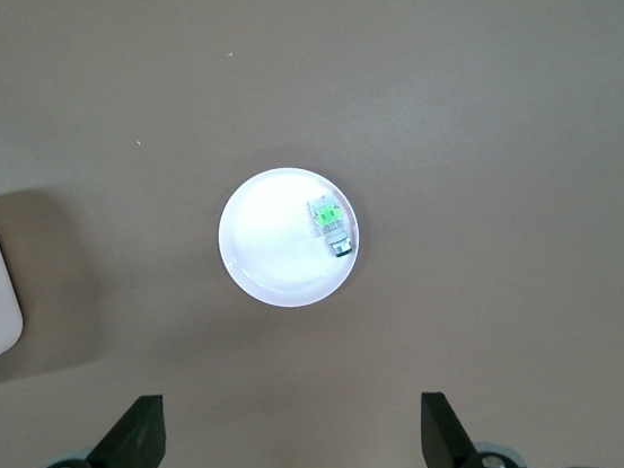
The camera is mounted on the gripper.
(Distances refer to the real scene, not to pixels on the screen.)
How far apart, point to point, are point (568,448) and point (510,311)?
226 mm
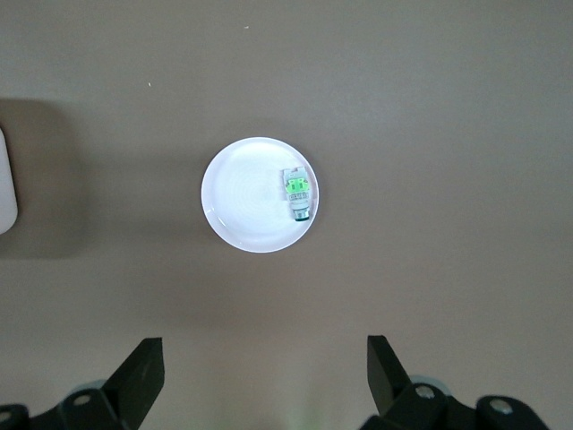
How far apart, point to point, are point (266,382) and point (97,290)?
347 mm
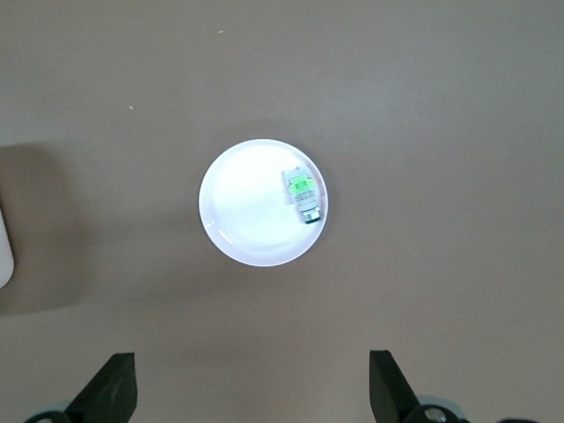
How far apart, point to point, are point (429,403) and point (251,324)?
311 mm
